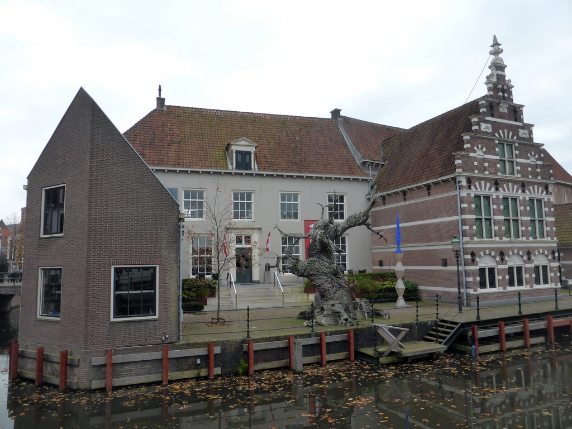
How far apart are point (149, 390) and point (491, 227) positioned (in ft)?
57.4

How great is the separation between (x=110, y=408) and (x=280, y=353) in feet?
16.9

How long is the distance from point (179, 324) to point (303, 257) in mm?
12497

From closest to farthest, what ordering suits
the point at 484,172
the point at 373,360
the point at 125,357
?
1. the point at 125,357
2. the point at 373,360
3. the point at 484,172

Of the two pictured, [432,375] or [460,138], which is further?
[460,138]

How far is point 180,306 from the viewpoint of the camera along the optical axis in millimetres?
12555

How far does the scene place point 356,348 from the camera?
45.7 ft

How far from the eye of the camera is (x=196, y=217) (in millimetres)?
22109

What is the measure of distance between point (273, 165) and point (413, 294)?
10.9 m

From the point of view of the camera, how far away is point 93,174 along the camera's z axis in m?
12.0

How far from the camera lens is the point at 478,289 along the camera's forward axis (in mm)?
19156

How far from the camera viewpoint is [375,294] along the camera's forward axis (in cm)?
2023

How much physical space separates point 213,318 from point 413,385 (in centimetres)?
822

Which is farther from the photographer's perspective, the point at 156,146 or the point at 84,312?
the point at 156,146

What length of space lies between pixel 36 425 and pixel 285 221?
1653 centimetres

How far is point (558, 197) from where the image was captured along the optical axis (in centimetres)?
3556

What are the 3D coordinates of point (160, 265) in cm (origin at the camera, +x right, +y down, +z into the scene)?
(-395, 160, 1240)

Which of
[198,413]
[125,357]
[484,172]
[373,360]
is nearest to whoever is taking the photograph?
[198,413]

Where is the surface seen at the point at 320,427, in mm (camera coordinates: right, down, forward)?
(750, 4640, 8625)

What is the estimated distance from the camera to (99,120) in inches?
484

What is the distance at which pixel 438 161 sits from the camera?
21.3m

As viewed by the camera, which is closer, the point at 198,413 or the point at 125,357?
the point at 198,413

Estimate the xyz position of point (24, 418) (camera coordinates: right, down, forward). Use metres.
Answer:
(-6.14, 4.80, 9.29)
